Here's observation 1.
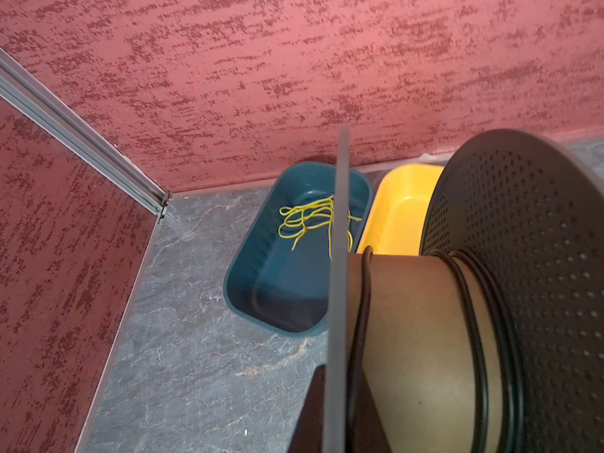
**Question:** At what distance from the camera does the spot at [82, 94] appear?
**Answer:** 47.3 centimeters.

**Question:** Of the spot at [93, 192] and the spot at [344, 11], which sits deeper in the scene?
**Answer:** The spot at [93, 192].

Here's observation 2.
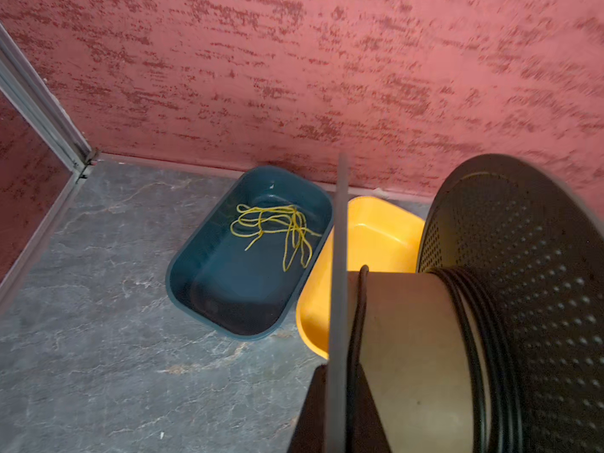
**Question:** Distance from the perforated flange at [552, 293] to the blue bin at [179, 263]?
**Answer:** 40.4 centimeters.

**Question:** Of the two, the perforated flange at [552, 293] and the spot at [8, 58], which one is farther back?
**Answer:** The spot at [8, 58].

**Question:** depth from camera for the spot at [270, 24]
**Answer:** 34.7 centimeters.

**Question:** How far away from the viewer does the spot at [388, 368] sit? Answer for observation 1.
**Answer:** 10.0 centimeters.

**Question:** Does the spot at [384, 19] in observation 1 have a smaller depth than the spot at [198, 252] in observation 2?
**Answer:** Yes.

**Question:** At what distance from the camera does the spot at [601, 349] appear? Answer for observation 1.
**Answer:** 6.7 centimeters.

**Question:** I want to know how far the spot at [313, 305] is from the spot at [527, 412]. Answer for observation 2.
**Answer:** 35.2 centimeters.

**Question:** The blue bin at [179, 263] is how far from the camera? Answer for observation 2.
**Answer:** 40.7 centimeters.

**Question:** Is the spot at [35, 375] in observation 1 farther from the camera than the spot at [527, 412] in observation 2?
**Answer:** Yes.

